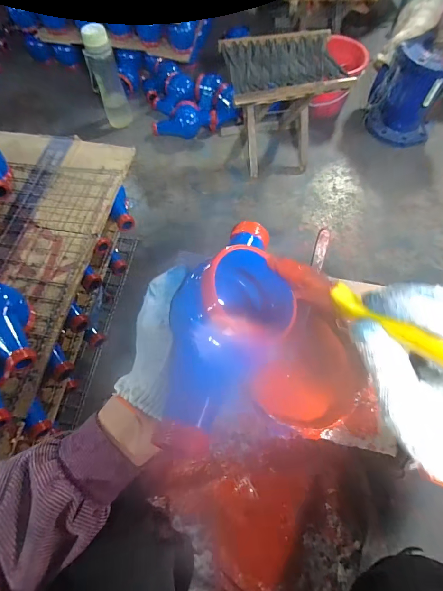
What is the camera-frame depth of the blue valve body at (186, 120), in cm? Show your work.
Edges: (157, 121), (210, 128)
True size across the view ~ 17.9 cm
Size in the image = sqrt((210 - 157)**2 + (128 - 121)**2) = 53 px
Focal length ~ 310 px
Depth = focal length * true size / size in the image = 310 * 17.9 / 53 = 104.7 cm
